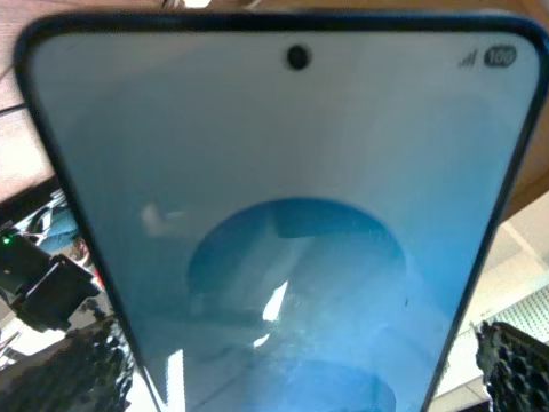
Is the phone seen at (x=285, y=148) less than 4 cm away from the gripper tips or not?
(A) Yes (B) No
(B) No
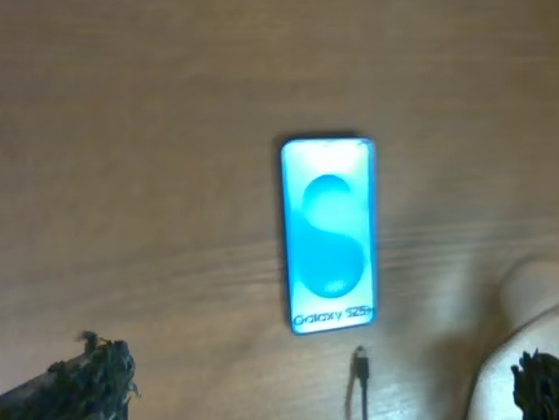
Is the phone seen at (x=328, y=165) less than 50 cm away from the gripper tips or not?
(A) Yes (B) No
(A) Yes
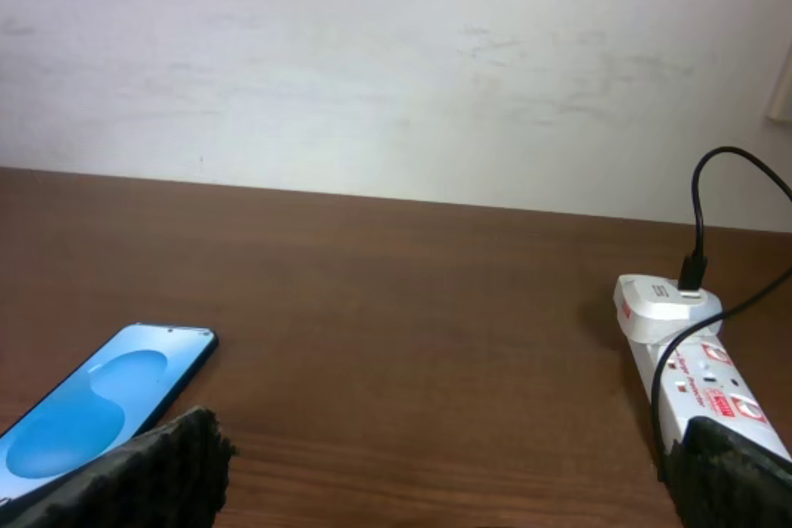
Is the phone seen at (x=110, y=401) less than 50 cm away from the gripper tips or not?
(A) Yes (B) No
(A) Yes
